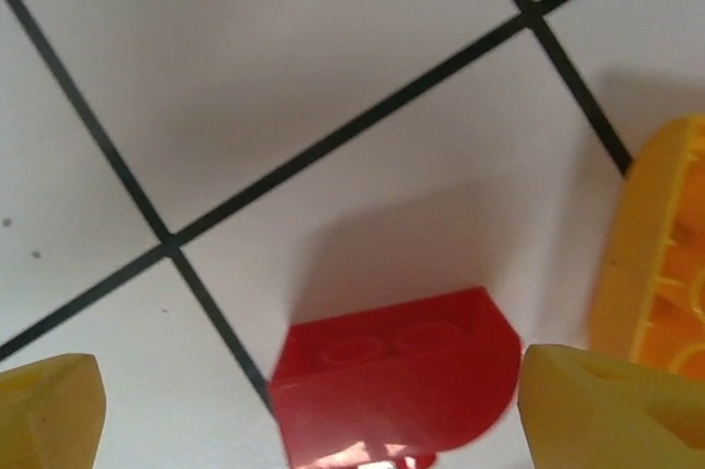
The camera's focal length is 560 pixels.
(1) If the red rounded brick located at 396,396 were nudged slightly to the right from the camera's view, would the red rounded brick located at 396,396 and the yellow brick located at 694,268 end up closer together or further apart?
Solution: Closer together
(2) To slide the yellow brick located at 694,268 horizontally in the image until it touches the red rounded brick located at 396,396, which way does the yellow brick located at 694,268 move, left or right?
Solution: Left
